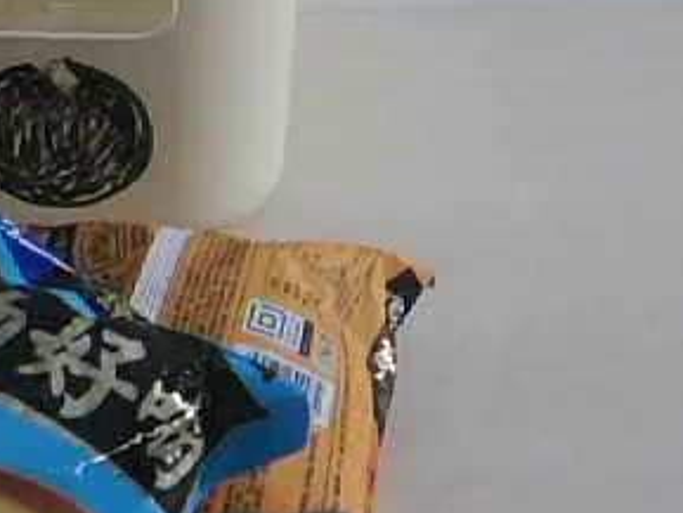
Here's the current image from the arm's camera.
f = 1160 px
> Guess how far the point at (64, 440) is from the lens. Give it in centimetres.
26 cm
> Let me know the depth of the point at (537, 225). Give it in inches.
19 in
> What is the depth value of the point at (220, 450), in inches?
11 in
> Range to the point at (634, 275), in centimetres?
47 cm
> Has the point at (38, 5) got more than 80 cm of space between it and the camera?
no
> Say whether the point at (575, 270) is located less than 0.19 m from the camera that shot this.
no
